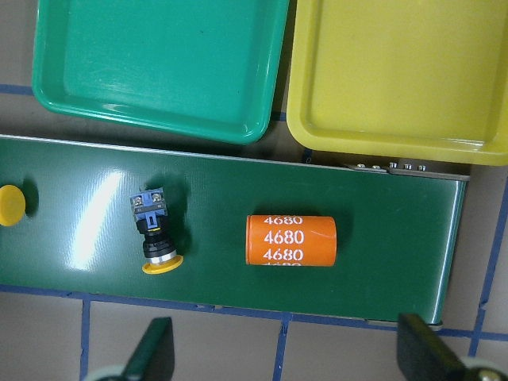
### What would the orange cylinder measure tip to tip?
8.0 centimeters

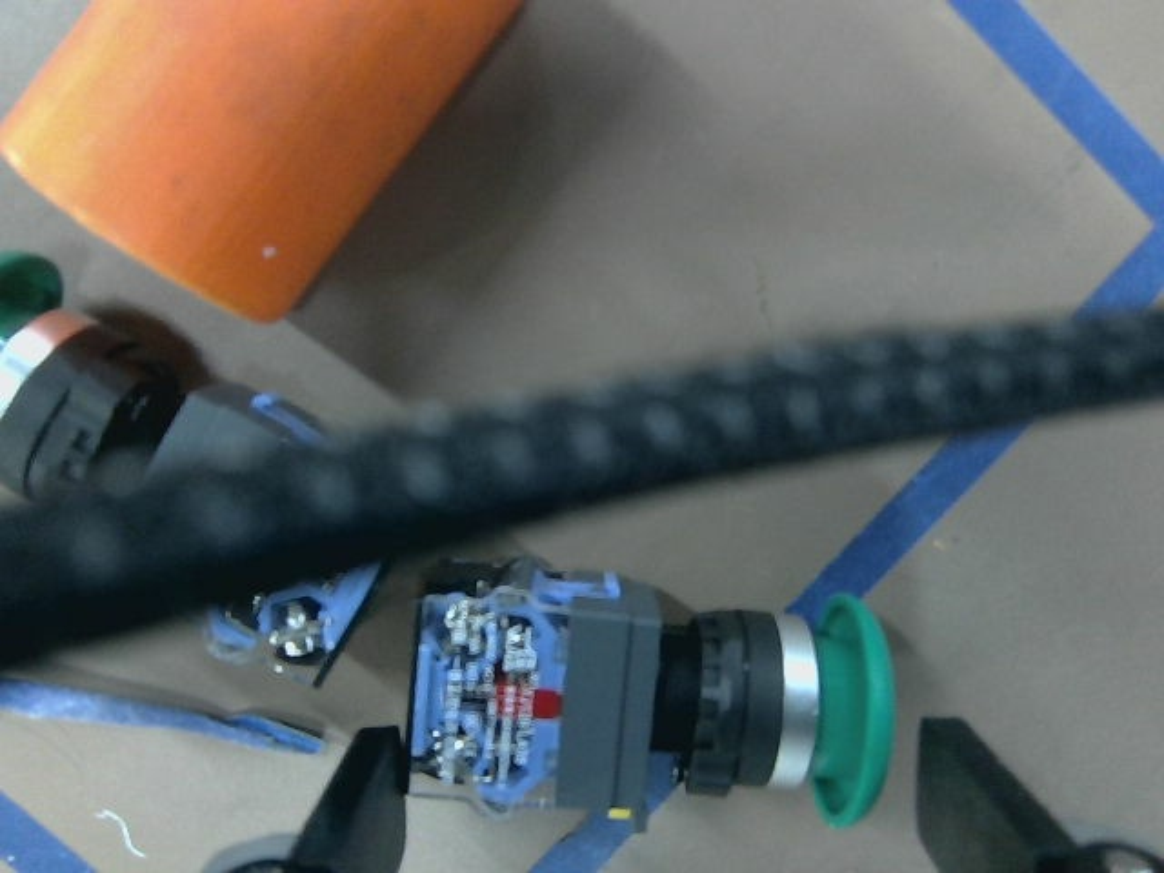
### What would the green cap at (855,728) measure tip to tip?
3.7 centimeters

